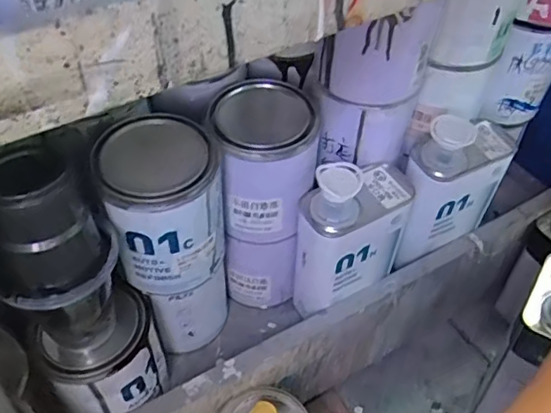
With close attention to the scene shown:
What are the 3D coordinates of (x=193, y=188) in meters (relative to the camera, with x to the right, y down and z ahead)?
(-0.064, -0.014, 0.430)

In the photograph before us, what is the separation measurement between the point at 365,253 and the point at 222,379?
0.633 ft

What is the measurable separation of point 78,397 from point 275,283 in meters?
0.250

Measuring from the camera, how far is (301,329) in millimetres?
593

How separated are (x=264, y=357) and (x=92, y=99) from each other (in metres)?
0.387

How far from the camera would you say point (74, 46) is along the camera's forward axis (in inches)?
9.04

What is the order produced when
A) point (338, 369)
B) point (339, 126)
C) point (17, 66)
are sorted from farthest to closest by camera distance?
point (338, 369) > point (339, 126) > point (17, 66)

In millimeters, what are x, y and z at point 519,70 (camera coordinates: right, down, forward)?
(271, -151, 609)

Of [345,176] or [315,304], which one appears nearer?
[345,176]

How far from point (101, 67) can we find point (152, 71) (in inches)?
0.94

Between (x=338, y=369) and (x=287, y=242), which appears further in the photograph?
(x=338, y=369)

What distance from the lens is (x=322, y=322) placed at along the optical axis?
1.945 ft

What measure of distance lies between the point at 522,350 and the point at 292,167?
302 mm

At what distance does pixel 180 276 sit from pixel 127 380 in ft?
0.357

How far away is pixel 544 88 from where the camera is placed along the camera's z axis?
63.1 cm

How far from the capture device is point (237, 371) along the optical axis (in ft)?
1.828

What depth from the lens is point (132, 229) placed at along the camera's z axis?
43.8 cm

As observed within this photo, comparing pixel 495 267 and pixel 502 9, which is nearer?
pixel 502 9

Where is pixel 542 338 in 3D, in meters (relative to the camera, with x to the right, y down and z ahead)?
(0.254, 0.126, 0.522)

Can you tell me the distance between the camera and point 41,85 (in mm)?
233

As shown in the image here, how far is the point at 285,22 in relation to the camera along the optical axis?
275mm

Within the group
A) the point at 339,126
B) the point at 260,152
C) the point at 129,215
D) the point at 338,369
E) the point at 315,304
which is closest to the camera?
the point at 129,215

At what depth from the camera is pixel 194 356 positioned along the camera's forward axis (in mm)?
610
